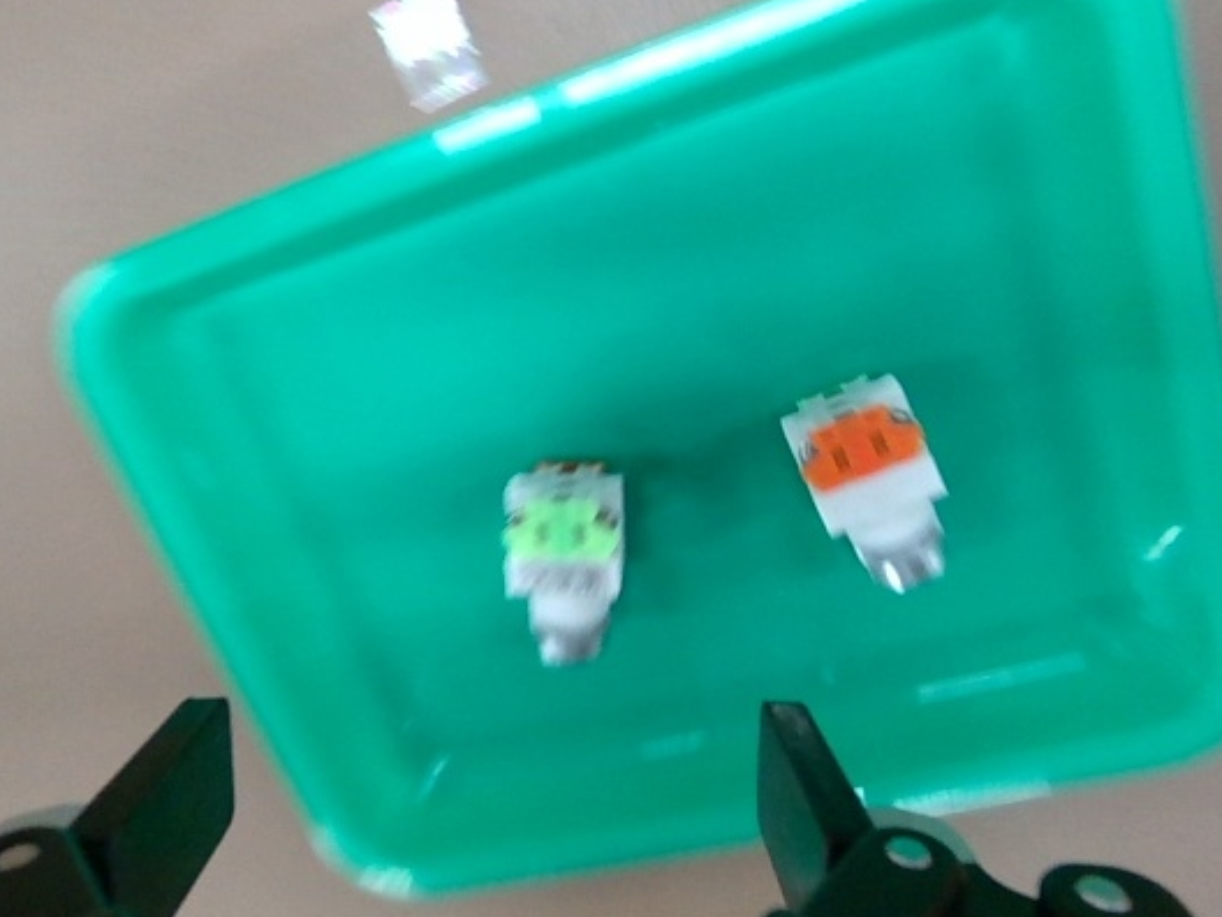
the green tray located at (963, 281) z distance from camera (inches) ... 10.8
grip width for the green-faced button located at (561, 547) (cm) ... 3.8
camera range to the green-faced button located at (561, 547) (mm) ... 282
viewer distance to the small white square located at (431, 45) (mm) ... 271
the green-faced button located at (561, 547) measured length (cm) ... 6.7
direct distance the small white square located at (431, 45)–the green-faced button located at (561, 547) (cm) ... 15.9
